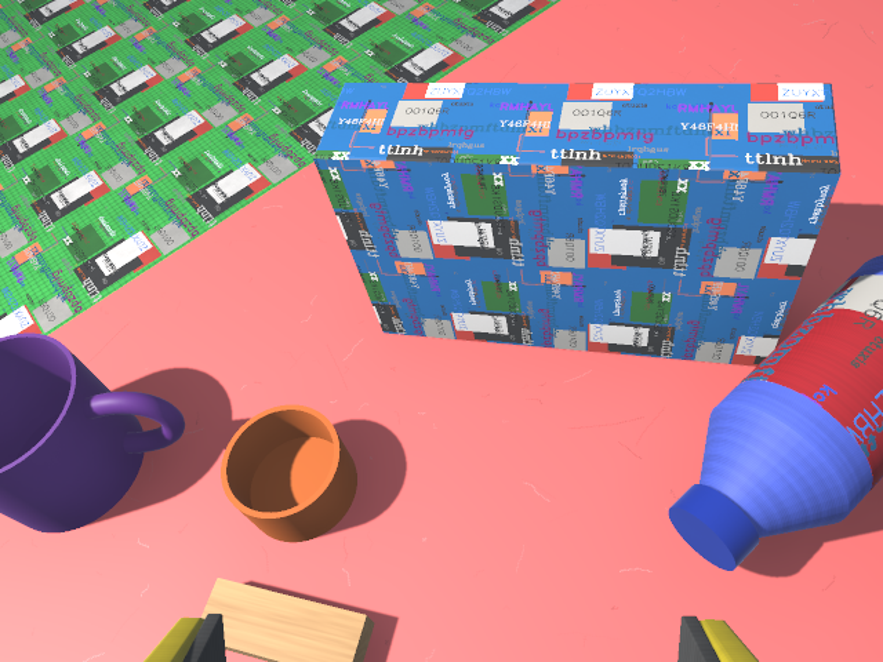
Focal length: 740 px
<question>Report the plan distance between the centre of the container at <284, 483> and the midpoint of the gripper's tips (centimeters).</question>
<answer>14.8 centimeters</answer>
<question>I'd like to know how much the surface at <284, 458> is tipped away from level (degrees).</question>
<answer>0°</answer>
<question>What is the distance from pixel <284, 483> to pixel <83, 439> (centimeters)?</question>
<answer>8.9 centimeters</answer>
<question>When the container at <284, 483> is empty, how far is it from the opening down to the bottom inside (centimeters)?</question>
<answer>2.7 centimeters</answer>
